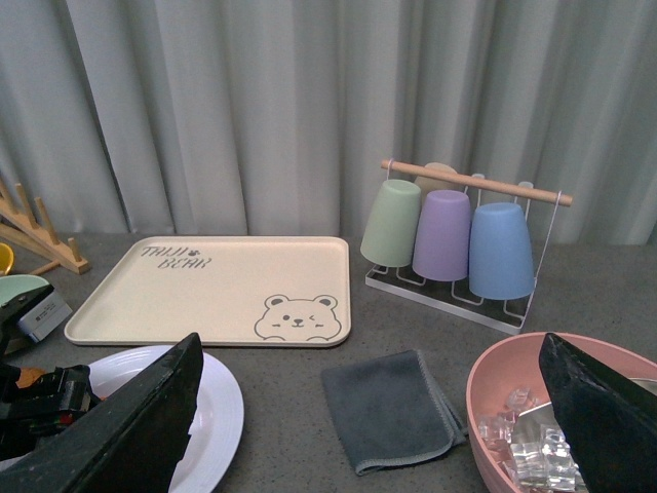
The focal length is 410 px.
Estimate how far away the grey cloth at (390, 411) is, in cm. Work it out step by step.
Real span ~ 12.4 cm
Endpoints: (334, 425), (447, 399)
Apparent span = sqrt((447 - 334)**2 + (425 - 399)**2) = 116 px
Distance = focal length * real span / apparent span = 410 * 12.4 / 116 = 43.8 cm
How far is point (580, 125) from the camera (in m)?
0.677
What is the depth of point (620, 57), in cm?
60.6
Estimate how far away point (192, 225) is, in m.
0.792
